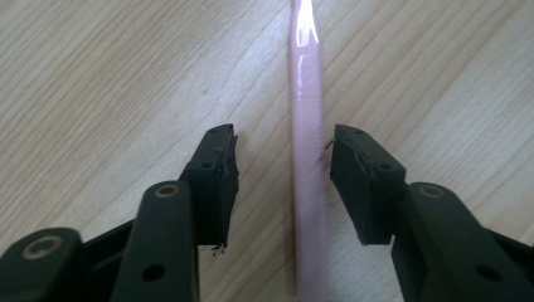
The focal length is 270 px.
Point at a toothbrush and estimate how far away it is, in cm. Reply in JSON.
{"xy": [306, 102], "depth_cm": 11.8}
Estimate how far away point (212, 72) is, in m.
0.117
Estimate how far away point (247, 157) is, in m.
0.119
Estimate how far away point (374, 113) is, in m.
0.119
